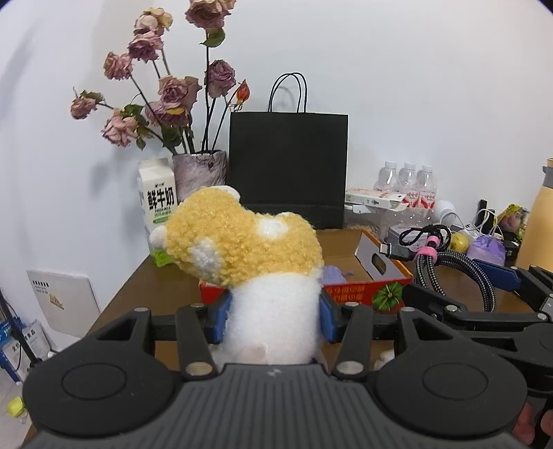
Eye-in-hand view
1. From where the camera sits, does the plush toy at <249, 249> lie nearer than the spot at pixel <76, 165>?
yes
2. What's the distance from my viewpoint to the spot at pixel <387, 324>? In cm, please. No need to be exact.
9 centimetres
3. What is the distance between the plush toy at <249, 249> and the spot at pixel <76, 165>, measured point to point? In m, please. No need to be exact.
0.80 metres
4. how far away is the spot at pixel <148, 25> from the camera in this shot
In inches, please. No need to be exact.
12 inches
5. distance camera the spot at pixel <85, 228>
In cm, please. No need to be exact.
68 centimetres
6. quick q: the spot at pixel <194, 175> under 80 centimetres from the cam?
yes
